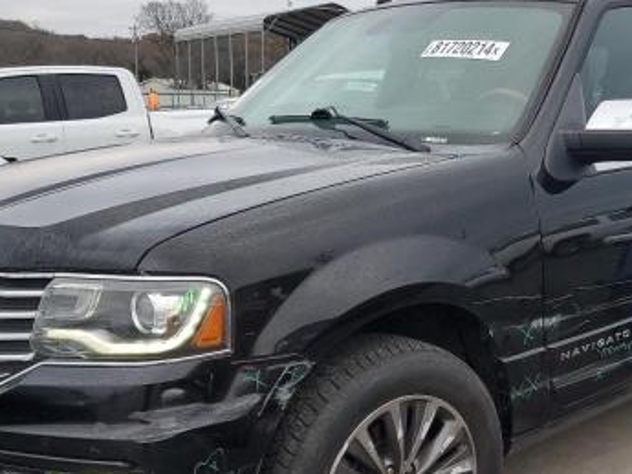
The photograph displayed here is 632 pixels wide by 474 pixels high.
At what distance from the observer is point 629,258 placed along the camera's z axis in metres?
3.18

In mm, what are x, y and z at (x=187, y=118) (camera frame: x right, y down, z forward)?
(-1631, -1519, 12340)

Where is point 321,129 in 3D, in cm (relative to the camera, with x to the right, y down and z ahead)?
(2, -39, 346)

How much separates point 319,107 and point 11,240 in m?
1.57

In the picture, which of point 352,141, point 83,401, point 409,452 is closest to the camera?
point 83,401

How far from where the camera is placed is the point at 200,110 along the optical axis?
1307cm

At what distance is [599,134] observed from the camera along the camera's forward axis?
9.56 ft

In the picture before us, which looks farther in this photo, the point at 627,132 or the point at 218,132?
the point at 218,132

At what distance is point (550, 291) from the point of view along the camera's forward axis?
2.91 meters

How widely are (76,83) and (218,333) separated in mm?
9200

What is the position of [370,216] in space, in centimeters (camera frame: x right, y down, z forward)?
(15, -5, 250)

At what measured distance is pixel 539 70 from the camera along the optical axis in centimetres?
316

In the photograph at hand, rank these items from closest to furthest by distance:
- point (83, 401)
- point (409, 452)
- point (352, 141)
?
point (83, 401) < point (409, 452) < point (352, 141)

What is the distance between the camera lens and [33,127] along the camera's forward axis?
1036cm

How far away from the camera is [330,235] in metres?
2.40

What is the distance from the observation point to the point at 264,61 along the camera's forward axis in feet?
55.5

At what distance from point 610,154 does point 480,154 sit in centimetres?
43

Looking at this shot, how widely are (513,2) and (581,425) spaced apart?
192 centimetres

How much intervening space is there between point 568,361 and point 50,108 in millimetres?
8628

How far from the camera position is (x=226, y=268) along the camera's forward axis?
7.28 ft

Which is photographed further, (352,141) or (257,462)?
(352,141)

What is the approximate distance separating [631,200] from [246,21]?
14.4m

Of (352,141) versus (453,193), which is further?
(352,141)
